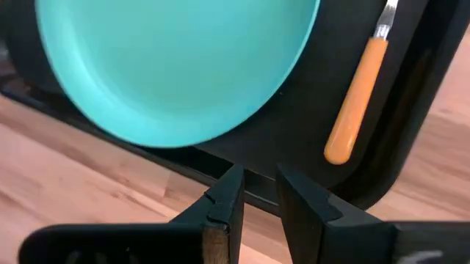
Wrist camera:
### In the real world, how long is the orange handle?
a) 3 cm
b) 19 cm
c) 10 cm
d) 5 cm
c

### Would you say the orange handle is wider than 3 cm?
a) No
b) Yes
a

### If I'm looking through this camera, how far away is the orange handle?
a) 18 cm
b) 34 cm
a

